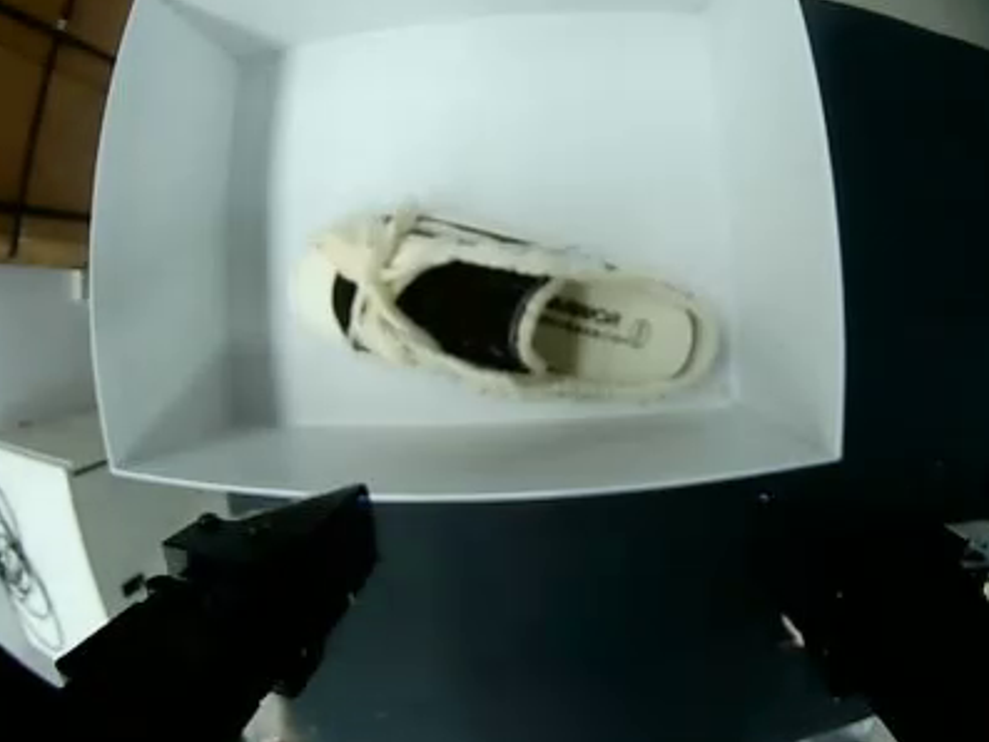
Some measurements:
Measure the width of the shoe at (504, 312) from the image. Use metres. 0.081 metres
